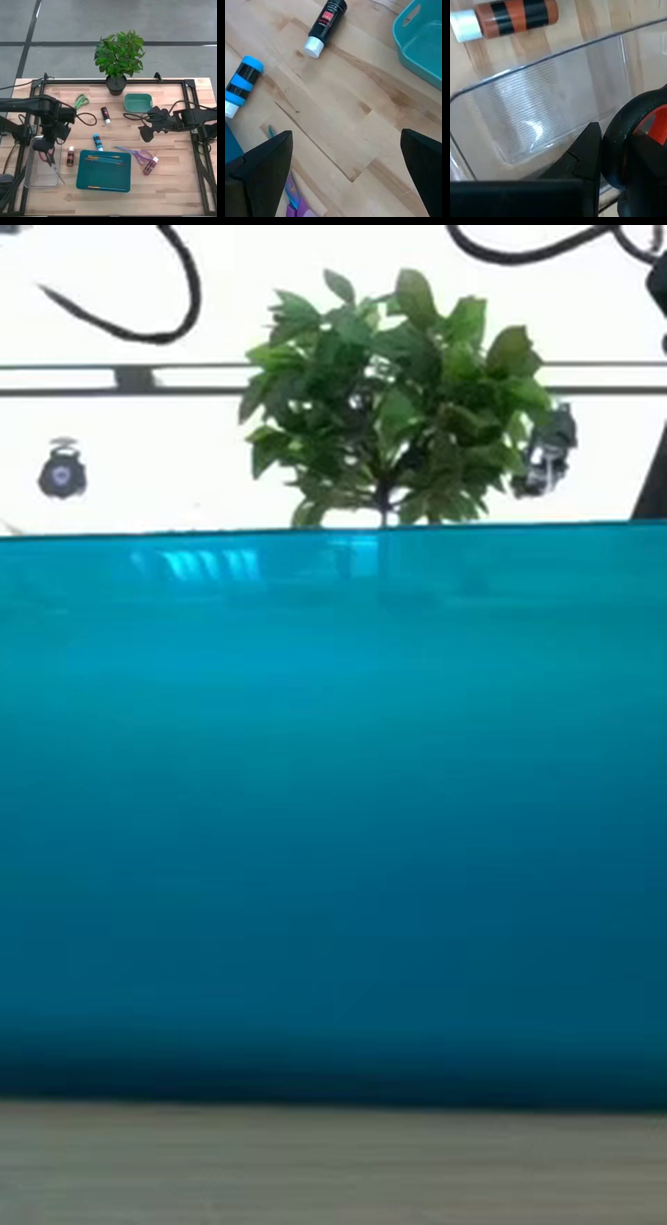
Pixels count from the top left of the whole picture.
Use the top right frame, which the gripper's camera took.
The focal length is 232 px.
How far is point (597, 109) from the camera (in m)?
0.335
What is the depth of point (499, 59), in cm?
25.2
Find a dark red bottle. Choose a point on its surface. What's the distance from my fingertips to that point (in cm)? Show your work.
Where the fingertips would meet: at (610, 131), depth ≈ 11.0 cm
Dark red bottle: at (505, 15), depth ≈ 21.2 cm
Forward = object depth − fingertip depth = 21.2 − 11.0 = 10.2 cm
Right of the fingertips ≈ -8.7 cm
Down from the fingertips ≈ -8.8 cm
Distance = √(forward² + right² + down²) = √(10.2² + (-8.7)² + (-8.8)²) = 16.0 cm
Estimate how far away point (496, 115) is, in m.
0.265
